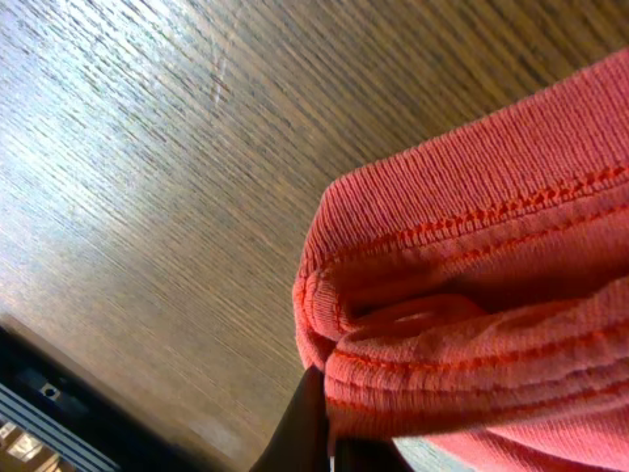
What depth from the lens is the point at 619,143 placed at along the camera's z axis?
63mm

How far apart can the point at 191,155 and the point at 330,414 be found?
0.07 meters

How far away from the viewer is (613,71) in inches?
2.35

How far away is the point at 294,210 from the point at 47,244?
0.352ft

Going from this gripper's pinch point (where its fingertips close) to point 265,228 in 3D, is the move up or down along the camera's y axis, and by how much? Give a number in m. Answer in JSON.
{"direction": "up", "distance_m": 0.036}

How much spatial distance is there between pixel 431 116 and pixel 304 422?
56mm

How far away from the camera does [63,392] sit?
9.05 inches

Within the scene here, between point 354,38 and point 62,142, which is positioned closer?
point 354,38

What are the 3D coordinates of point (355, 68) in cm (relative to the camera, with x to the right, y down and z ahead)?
(0.7, -3.0, 7.6)

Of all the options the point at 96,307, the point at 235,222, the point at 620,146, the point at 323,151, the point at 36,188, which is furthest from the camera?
the point at 96,307

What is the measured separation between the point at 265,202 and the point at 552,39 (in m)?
0.07

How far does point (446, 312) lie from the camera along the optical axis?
0.08 metres

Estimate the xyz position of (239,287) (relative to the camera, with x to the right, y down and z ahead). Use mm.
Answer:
(-22, 15, 127)

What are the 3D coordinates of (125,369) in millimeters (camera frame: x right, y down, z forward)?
(-86, 61, 197)

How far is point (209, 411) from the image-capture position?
0.19m

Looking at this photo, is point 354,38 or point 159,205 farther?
point 159,205

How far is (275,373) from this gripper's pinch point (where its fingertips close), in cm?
5.7

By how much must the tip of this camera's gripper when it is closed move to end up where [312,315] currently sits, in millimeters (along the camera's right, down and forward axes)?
(-4, -16, 1)

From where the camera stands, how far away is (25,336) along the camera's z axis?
0.22 m

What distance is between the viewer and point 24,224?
155 millimetres

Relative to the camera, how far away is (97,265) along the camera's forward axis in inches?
5.99

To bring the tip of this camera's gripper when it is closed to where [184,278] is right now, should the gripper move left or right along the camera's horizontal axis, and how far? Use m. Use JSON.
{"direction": "left", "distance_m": 0.045}

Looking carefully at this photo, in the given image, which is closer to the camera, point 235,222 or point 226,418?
point 235,222

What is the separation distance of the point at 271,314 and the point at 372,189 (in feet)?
0.20

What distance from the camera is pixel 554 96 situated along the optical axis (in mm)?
64

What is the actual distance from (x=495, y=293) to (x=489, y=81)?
40 mm

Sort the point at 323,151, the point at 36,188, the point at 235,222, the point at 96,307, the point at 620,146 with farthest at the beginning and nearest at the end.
the point at 96,307 → the point at 36,188 → the point at 235,222 → the point at 323,151 → the point at 620,146
